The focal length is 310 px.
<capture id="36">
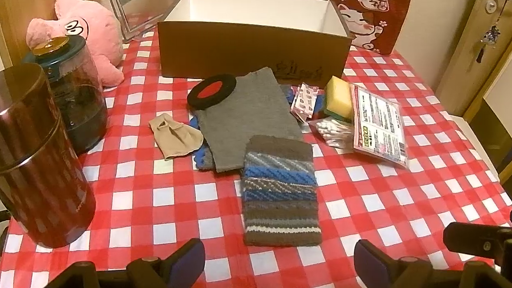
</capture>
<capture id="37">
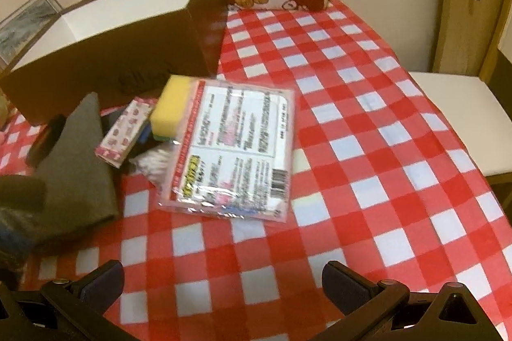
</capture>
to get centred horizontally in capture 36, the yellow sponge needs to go left.
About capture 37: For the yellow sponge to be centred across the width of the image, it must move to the right.
